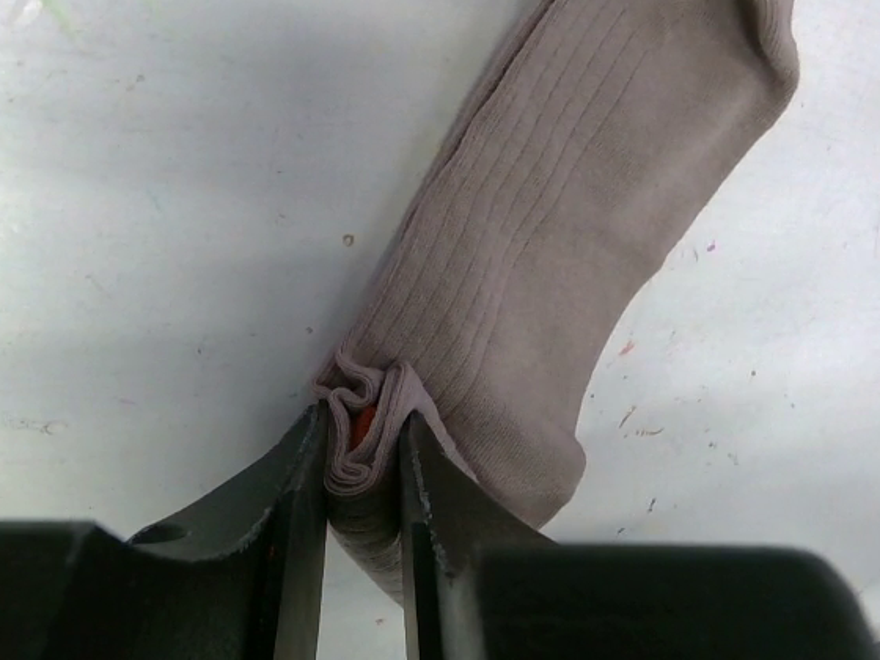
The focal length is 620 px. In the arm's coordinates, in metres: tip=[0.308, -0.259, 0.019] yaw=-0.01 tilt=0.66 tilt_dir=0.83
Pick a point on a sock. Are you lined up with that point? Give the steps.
Sock: pixel (626, 95)
Going straight down, the gripper lands at: (367, 422)
Gap right in the image ~ 0.072 m
Gap up in the image ~ 0.075 m
Image right, in the arm's axes = (cos(yaw), sin(yaw)) = (cos(-0.01), sin(-0.01)) = (1.000, -0.010)
Image up, in the arm's axes = (-sin(yaw), cos(yaw)) = (0.010, 1.000)
Move = gap right * image right + gap up * image up = 0.072 * (1.000, -0.010) + 0.075 * (0.010, 1.000) = (0.073, 0.074) m
Goal = tip + move = (0.308, -0.259) + (0.073, 0.074) = (0.381, -0.185) m
Distance to move = sqrt(0.073**2 + 0.074**2) = 0.104 m
Lined up (within 0.02 m)? 0.104 >= 0.02, so no
